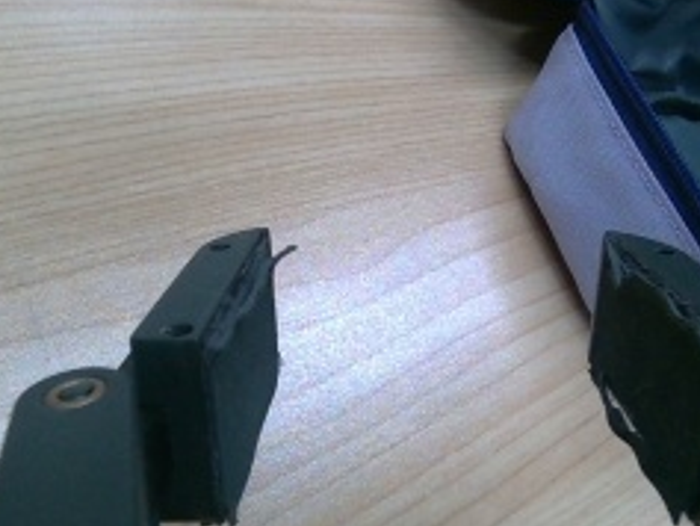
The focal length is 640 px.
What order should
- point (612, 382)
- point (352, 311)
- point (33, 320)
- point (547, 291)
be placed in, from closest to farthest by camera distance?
point (612, 382) → point (33, 320) → point (352, 311) → point (547, 291)

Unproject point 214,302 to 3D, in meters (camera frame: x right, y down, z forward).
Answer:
(-0.017, 0.005, 0.082)

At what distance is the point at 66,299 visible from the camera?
0.13m

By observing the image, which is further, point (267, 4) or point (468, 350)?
point (267, 4)

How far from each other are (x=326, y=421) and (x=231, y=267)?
0.06 meters

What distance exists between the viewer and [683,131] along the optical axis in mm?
218

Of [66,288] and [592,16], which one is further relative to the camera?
[592,16]

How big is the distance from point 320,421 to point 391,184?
0.228 ft

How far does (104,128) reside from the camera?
157 millimetres

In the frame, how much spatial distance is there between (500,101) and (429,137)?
0.114ft

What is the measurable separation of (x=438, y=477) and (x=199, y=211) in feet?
0.27

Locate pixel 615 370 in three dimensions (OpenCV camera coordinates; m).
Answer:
(0.042, 0.017, 0.098)

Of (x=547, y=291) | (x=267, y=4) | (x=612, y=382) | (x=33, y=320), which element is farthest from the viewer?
(x=267, y=4)

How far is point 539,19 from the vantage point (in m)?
0.24

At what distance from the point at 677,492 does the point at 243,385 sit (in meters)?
0.06

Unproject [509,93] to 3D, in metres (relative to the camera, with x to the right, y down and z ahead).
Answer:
(0.053, -0.056, 0.210)

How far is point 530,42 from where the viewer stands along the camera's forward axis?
0.23m

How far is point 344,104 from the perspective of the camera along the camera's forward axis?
184 mm

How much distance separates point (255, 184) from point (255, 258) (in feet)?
0.22

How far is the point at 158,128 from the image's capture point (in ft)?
0.53

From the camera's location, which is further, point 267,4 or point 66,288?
point 267,4

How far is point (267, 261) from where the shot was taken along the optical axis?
100 mm

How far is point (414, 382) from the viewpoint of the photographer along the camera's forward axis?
14.7 centimetres
